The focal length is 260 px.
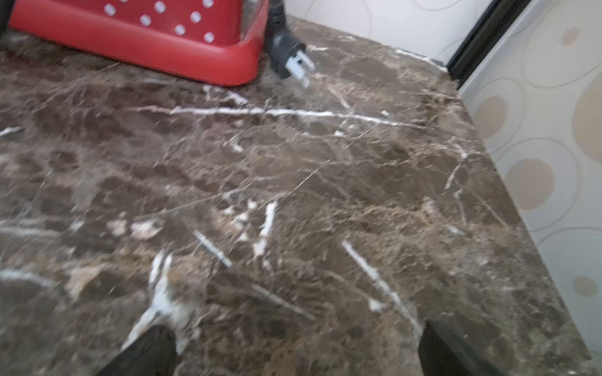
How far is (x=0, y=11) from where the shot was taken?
0.14 metres

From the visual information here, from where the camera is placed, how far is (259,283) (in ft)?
0.51

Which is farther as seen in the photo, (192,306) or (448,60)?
(448,60)

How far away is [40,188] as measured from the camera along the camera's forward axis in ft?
0.49

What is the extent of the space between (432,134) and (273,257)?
0.22 metres

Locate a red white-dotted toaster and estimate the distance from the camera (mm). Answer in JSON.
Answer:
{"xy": [107, 2], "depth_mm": 182}

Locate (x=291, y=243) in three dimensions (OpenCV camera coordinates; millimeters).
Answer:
(-7, 34, 174)

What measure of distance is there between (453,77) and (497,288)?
0.34 metres

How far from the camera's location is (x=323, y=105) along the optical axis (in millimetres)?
264

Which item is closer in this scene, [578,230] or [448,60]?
[578,230]

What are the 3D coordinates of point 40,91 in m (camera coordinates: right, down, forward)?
(-0.188, -0.065, 0.186)

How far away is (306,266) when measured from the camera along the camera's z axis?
0.551 ft

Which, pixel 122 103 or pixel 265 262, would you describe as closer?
pixel 265 262

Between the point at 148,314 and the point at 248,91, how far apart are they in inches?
7.26

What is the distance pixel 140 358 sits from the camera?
75 mm

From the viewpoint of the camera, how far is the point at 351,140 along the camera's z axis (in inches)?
9.69

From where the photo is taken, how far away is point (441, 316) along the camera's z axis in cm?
17.4

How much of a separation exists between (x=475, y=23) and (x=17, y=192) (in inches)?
20.84
